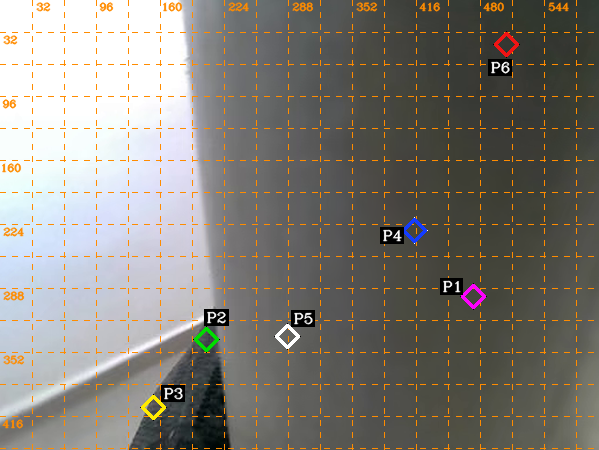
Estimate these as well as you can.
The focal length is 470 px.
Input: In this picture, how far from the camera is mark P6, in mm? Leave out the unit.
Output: 49
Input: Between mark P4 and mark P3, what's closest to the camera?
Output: mark P4
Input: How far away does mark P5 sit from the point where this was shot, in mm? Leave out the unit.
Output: 57
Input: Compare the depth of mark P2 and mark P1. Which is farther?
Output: mark P2
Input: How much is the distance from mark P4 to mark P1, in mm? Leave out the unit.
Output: 10
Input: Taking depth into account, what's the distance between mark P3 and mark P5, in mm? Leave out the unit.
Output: 30
